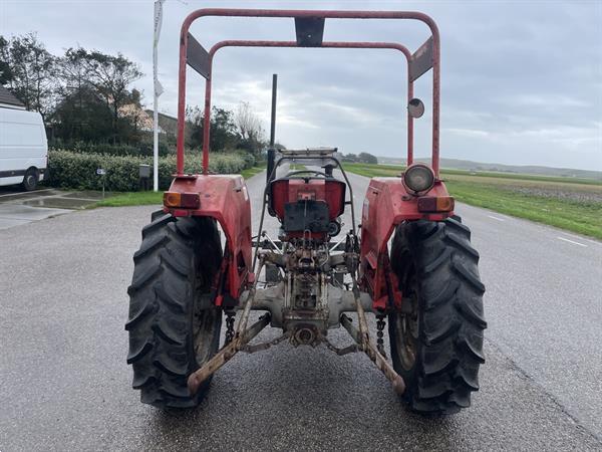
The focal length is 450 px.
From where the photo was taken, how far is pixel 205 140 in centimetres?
353

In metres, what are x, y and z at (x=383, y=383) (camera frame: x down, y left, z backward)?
(1.12, -0.59, -3.23)

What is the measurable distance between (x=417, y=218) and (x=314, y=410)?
54.1 inches

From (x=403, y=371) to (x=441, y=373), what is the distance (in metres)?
0.42

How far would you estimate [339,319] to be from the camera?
2.98 metres

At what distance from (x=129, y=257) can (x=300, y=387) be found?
4.72m

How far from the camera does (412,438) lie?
8.53ft

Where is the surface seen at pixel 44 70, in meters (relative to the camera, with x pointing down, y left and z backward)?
(-8.94, 14.79, -26.12)

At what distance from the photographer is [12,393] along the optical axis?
301 centimetres

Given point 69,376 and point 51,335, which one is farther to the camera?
point 51,335

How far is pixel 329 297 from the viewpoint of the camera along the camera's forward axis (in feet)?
9.89

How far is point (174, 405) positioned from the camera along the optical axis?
2586mm

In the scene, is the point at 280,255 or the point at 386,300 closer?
the point at 386,300

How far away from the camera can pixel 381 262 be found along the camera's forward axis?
9.27 ft

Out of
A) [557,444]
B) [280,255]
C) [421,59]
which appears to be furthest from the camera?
[280,255]

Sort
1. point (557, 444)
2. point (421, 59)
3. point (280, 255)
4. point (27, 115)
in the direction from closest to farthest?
point (557, 444) < point (421, 59) < point (280, 255) < point (27, 115)

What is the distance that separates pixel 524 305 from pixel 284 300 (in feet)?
11.7

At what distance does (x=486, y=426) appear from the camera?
2.77 meters

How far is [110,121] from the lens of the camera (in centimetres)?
2633

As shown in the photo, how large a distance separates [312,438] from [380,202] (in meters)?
1.51

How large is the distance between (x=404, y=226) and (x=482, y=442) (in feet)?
4.47

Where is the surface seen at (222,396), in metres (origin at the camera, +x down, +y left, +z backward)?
(1.12, 0.52, -2.99)
